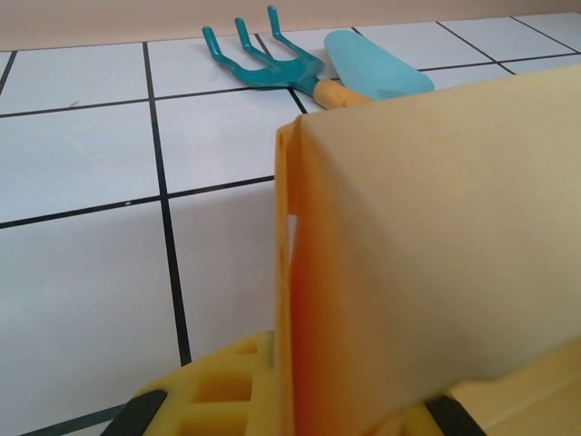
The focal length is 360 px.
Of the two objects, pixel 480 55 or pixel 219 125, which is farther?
pixel 480 55

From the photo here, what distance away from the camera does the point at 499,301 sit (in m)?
0.069

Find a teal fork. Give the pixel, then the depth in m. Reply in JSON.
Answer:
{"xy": [288, 71], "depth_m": 0.274}

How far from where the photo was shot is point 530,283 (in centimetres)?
7.2

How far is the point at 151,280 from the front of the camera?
155 mm

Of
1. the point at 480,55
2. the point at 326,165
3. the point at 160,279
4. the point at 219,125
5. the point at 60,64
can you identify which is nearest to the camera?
the point at 326,165

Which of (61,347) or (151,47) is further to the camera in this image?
(151,47)

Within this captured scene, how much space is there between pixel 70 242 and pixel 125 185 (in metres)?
0.041

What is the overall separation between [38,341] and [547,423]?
18.4cm

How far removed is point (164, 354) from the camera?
13.4 cm

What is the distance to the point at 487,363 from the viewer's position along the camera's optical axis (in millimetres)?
61

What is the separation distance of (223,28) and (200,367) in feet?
1.116

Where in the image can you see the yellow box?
(436,236)

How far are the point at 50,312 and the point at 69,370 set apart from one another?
0.028 metres

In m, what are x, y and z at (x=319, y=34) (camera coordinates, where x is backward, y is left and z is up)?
(-0.342, -0.029, 0.178)

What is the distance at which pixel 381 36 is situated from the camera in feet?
1.140

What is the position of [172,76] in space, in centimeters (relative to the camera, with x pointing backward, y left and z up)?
(-27.3, 8.9, 10.9)

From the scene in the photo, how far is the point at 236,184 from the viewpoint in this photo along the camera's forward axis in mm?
197

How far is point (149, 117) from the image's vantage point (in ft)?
0.772
